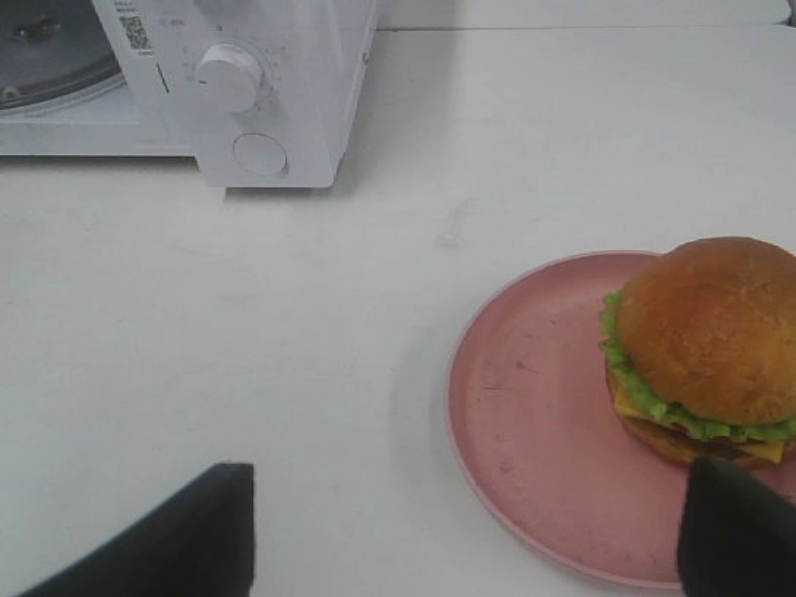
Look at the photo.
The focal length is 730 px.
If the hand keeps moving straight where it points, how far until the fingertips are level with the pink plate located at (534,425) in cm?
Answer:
around 25 cm
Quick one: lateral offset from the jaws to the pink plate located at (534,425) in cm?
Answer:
4 cm right
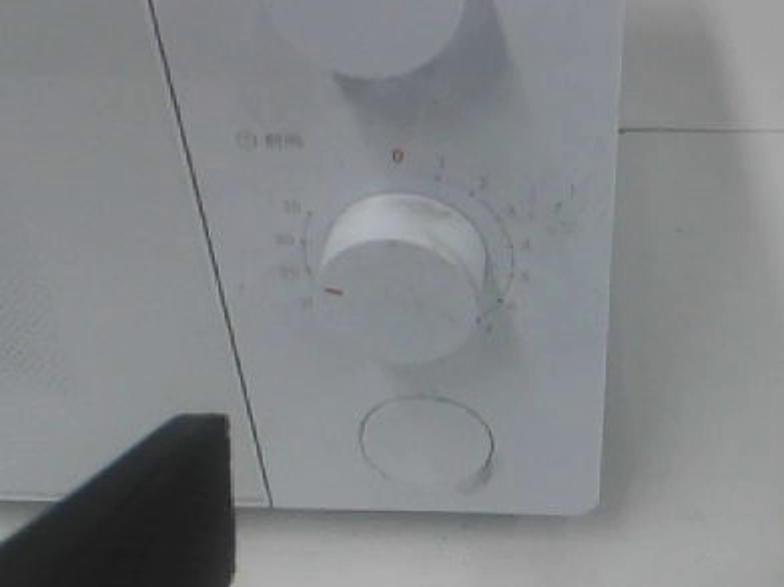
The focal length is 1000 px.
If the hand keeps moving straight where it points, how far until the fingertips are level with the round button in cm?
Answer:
around 13 cm
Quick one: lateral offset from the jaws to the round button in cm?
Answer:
2 cm left
